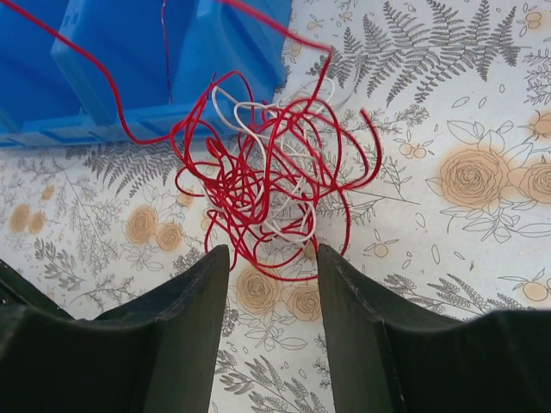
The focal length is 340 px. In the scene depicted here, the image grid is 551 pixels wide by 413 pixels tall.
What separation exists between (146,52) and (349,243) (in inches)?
10.71

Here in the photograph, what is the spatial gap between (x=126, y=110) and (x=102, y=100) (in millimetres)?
20

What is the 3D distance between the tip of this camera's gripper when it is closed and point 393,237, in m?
0.118

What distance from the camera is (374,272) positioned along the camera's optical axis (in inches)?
9.16

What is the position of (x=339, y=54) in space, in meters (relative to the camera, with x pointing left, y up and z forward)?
(-0.056, 0.136, 0.293)

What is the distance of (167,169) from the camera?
0.341 meters

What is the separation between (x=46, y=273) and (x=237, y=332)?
0.256 metres

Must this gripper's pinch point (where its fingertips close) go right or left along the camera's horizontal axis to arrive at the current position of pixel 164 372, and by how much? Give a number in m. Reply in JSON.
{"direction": "left", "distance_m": 0.021}

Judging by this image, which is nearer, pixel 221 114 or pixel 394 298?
pixel 394 298

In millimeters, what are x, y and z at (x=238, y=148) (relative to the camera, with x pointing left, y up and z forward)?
(35, 57, 310)

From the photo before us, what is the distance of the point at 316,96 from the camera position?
0.288 metres

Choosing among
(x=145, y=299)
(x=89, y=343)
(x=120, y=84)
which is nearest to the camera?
(x=89, y=343)

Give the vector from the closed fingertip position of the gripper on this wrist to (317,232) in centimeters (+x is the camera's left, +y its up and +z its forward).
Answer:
(-3.3, 0.2, 10.8)

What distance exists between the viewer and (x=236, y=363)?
0.256 meters

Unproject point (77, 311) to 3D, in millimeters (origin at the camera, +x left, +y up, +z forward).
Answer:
(202, -103, 341)

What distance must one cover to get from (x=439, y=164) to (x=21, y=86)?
0.433 m

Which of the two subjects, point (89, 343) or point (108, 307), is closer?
point (89, 343)

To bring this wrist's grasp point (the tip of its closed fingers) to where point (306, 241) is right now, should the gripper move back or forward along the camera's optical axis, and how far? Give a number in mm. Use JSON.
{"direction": "forward", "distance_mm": 108}

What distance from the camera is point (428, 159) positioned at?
9.37 inches

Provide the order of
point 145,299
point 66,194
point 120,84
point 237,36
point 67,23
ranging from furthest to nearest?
1. point 66,194
2. point 120,84
3. point 67,23
4. point 237,36
5. point 145,299

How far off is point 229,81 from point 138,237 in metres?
0.185

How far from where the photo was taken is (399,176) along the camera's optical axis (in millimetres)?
243

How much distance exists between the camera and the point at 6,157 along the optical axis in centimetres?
48.5

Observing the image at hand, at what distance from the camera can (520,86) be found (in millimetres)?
226

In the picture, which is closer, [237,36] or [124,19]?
[237,36]

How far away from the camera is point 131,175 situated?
36.2 centimetres

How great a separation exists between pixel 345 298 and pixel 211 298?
0.146 ft
